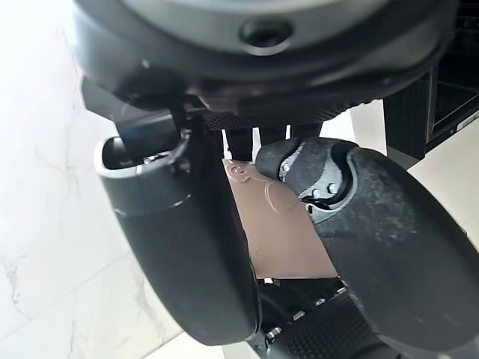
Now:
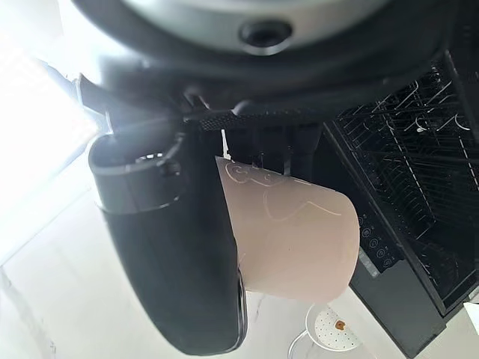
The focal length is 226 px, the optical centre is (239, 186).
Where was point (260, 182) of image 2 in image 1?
moved
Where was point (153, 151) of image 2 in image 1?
moved
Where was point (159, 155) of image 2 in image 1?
moved
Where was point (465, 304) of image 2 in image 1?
[462, 124]
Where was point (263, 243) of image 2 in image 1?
moved
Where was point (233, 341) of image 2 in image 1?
on the gripper
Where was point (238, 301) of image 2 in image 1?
on the gripper
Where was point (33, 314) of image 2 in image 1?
out of view
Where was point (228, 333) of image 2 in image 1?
on the gripper
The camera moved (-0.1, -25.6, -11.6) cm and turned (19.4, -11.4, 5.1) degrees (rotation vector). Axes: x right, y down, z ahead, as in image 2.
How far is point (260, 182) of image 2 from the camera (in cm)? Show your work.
Match in image 1: it moved, so can't triangulate
Depth by eye ≈ 10.9 cm
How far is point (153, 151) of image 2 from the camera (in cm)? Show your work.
Match in image 1: it moved, so can't triangulate
Depth by eye ≈ 5.8 cm
